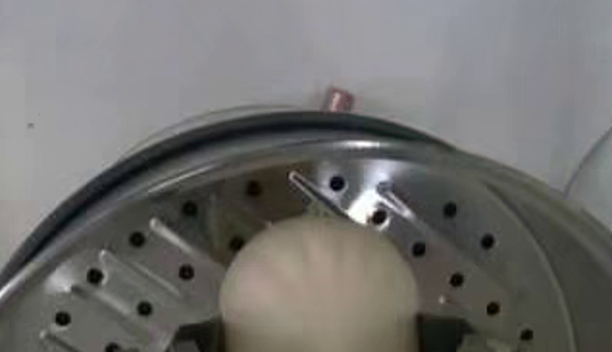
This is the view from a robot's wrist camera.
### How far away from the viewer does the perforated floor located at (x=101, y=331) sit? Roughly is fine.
10 inches

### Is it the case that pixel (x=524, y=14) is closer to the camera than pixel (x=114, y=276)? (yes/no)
no

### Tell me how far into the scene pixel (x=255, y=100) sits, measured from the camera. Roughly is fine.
16 inches

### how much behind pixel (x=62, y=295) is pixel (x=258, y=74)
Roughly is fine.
6 inches

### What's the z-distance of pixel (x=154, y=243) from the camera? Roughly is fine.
10 inches

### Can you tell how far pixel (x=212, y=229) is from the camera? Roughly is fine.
10 inches

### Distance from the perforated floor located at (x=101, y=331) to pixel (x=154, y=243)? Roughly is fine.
2 inches

